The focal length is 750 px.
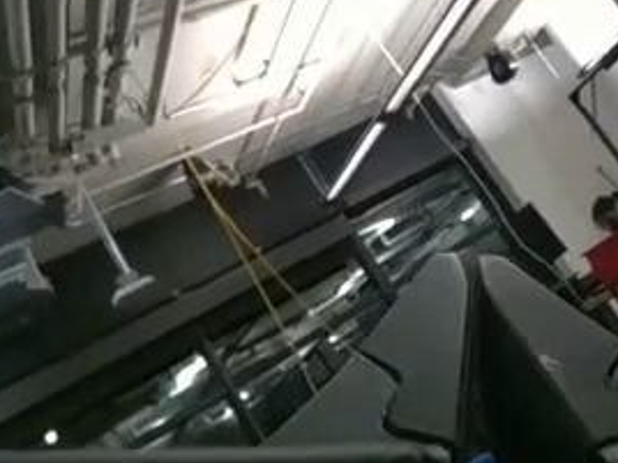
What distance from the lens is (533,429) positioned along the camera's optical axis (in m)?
0.076

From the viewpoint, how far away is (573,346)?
74 millimetres

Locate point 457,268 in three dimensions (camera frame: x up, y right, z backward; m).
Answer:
(-0.005, 0.019, -0.097)

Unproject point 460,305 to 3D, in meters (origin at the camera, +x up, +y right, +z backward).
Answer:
(-0.008, 0.017, -0.085)

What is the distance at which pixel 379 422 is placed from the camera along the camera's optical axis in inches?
2.44

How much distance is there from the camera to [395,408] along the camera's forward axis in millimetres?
64

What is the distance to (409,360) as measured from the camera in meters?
0.073

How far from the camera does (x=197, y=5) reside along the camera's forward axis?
342.8 cm

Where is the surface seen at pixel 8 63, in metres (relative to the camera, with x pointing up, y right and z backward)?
(0.683, -1.194, -3.143)

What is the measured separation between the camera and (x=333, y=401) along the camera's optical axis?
0.066 metres

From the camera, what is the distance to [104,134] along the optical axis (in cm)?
391.2

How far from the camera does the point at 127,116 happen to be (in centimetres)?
394.5
